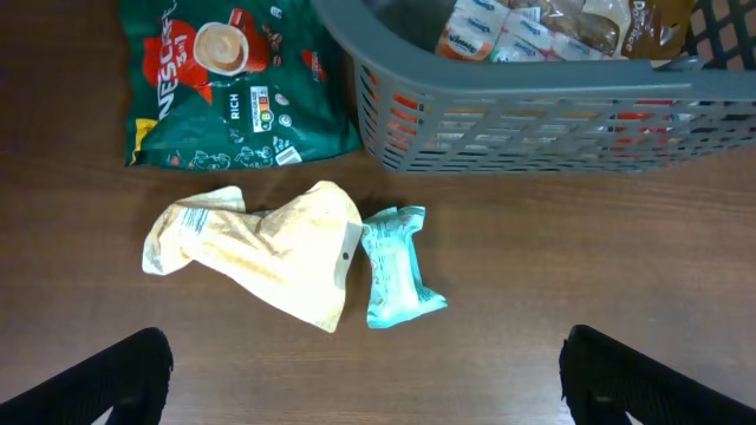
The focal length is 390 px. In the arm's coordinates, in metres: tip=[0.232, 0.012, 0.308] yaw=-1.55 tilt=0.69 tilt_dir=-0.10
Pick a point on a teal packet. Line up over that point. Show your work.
Teal packet: at (403, 300)
Going straight down, the gripper lands at: (348, 313)
Error right in the image: about 0.052 m
Error up in the image: about 0.014 m
Image right, in the arm's axes = (cos(yaw), sin(yaw)) = (cos(-1.55), sin(-1.55)) = (0.021, -1.000)
Image up, in the arm's axes = (-sin(yaw), cos(yaw)) = (1.000, 0.021)
Move = error right * image right + error up * image up = 0.052 * (0.021, -1.000) + 0.014 * (1.000, 0.021) = (0.015, -0.052) m
New position = tip + move = (0.232, 0.012) + (0.015, -0.052) = (0.247, -0.040) m
Length of the move = sqrt(0.015^2 + (-0.052)^2) = 0.054 m
Already lined up (within 0.02 m)? 0.054 >= 0.02, so no
